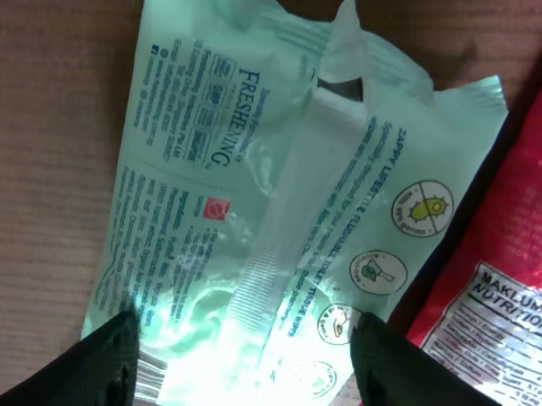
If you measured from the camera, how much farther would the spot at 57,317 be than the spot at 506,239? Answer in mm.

21

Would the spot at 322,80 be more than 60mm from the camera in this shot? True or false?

true

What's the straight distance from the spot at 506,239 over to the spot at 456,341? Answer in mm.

28

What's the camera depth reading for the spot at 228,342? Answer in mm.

97

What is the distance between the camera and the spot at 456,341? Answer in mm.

96

